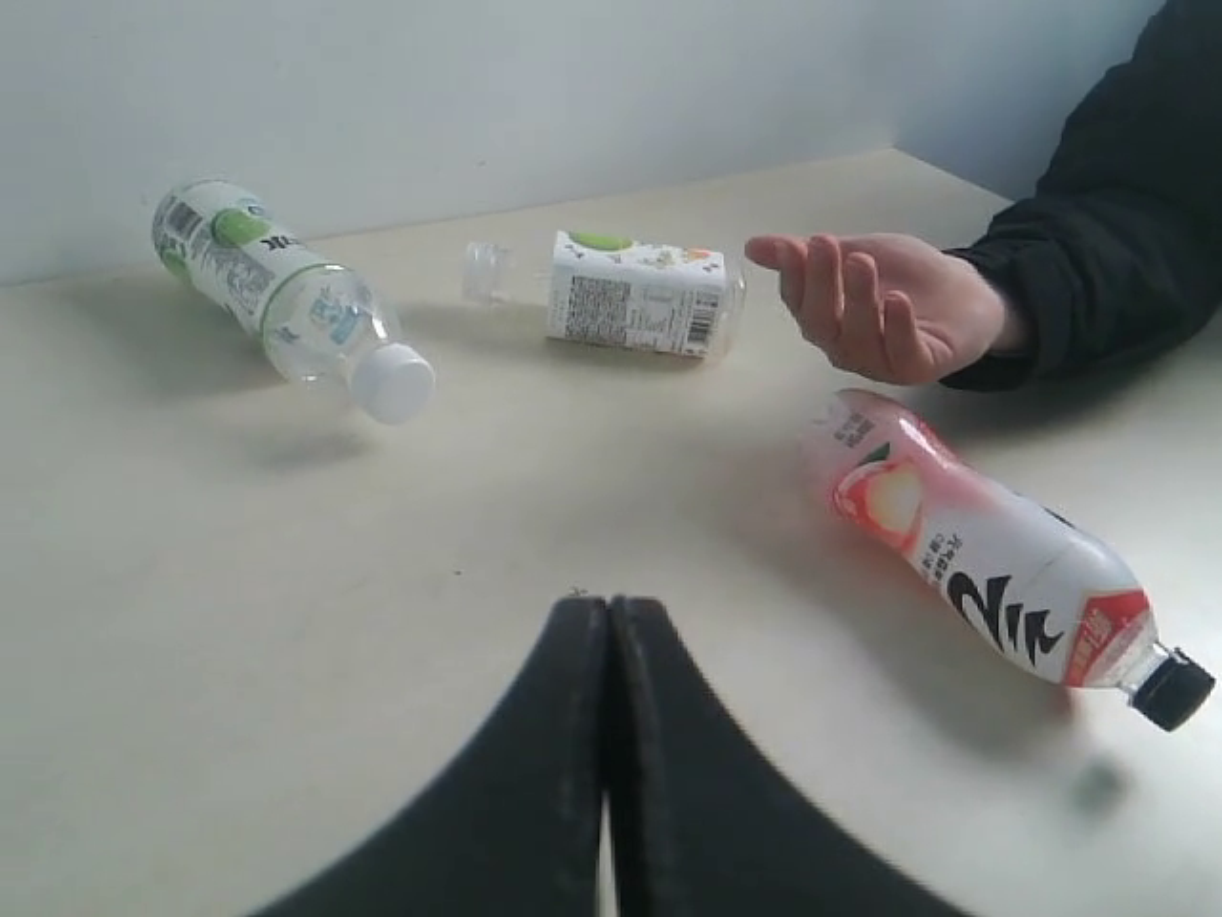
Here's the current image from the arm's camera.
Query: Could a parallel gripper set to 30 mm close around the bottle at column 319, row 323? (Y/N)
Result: N.
